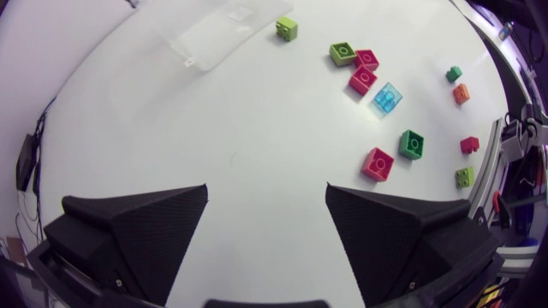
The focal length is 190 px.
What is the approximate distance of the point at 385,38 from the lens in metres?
0.290

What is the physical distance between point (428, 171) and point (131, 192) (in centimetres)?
45.8

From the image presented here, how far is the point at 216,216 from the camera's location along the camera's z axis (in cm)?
22.6

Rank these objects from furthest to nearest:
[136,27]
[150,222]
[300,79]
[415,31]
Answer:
[136,27] > [415,31] > [300,79] > [150,222]

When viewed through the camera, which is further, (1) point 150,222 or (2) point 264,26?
(2) point 264,26

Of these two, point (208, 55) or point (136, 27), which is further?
point (136, 27)

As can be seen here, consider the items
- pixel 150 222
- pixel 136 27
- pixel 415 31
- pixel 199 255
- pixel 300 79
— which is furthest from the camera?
pixel 136 27

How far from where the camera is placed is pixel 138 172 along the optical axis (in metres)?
0.250

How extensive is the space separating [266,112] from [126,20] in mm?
549

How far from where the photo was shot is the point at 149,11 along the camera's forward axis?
38.2cm

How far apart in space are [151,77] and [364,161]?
0.376 metres

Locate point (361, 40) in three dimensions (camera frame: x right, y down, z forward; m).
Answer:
(0.174, -0.180, 0.289)

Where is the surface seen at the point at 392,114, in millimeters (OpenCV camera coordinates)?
(190, -38, 246)

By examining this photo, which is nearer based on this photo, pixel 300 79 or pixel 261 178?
pixel 261 178

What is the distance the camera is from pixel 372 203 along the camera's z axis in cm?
6.2

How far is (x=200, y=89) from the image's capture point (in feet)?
0.919

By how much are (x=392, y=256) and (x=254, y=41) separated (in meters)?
0.333

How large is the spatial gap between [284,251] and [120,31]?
2.141 feet

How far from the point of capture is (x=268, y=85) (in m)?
0.272

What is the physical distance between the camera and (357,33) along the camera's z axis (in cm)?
29.5

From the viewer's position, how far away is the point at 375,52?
280 mm

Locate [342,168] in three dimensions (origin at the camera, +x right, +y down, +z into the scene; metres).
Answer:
(0.096, 0.037, 0.231)

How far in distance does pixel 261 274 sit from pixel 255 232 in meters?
0.058
